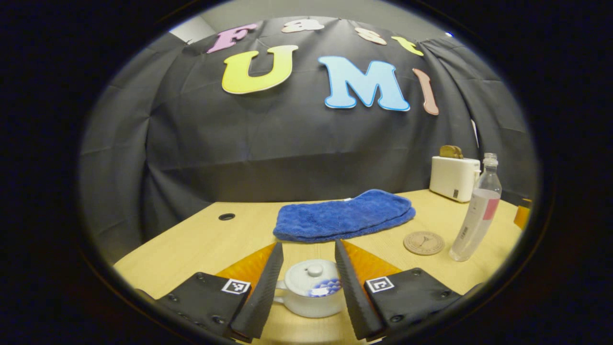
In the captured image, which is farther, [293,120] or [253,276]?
[293,120]

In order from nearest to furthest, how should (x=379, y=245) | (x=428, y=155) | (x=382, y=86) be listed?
(x=379, y=245), (x=382, y=86), (x=428, y=155)

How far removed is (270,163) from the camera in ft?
1.78

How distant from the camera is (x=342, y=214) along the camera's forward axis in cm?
35.8

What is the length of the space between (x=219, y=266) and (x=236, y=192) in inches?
15.50

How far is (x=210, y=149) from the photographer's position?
504 millimetres

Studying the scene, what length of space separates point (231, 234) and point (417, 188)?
738 millimetres

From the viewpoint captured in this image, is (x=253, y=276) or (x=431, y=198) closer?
(x=253, y=276)

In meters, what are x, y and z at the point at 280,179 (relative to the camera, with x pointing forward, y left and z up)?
(0.557, 0.098, -0.013)

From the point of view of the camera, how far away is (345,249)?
0.12m

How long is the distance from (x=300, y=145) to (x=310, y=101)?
0.651ft

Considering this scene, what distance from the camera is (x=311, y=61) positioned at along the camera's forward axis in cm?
48.2

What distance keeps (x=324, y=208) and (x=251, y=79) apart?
24.09 inches

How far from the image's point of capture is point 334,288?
9.6 cm

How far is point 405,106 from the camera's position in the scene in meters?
0.49

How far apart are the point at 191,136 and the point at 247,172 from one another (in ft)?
1.02

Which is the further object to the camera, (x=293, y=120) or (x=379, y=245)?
(x=293, y=120)

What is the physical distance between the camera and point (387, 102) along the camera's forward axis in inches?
19.71

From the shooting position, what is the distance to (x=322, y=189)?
0.57m

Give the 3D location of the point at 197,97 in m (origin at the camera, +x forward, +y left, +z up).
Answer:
(0.442, 0.472, 0.385)

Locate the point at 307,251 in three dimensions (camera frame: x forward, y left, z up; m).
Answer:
(0.269, 0.000, -0.168)

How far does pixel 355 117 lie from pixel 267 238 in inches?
21.27

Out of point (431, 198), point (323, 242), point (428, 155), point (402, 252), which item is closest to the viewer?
point (402, 252)
